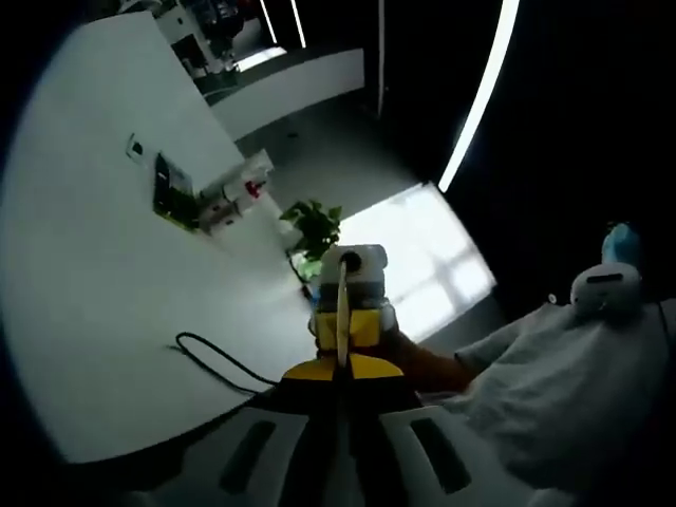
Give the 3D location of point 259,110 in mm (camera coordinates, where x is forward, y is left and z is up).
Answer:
(2301, 1058, 1828)

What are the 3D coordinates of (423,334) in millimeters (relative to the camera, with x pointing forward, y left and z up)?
(2378, -945, -944)

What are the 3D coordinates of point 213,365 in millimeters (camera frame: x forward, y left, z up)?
(236, 171, -150)

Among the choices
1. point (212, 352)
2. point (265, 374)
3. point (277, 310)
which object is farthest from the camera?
point (277, 310)

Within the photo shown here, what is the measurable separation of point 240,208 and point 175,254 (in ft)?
0.57

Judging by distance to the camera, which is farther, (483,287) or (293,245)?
(483,287)

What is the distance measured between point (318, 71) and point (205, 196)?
2844mm

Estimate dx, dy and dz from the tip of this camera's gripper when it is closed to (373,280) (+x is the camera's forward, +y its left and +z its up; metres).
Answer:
(0.122, -0.037, 0.021)

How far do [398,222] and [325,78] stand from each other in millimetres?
2183

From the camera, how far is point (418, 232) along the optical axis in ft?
8.96

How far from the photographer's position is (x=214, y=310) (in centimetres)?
31.3

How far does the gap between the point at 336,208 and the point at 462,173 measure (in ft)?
7.24

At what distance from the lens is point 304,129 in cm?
327.7

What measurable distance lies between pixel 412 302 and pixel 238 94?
3257 millimetres

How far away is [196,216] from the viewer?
0.36 m

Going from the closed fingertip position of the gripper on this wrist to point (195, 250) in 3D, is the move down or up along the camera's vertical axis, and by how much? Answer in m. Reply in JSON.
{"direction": "up", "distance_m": 0.055}

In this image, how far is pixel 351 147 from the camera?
10.244 feet

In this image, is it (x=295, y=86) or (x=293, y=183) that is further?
(x=293, y=183)

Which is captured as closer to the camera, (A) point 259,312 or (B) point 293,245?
(A) point 259,312

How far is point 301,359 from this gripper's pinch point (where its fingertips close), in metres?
0.52

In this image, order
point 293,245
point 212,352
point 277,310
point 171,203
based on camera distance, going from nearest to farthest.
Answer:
point 212,352
point 171,203
point 277,310
point 293,245

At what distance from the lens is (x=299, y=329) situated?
0.71 metres

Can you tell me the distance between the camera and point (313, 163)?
120.92 inches

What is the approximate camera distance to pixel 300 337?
67.4 centimetres

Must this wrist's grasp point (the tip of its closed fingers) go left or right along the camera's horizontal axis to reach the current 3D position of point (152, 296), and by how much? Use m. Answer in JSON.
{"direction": "left", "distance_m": 0.218}

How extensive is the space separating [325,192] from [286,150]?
3.431ft

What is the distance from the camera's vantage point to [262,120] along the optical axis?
2469mm
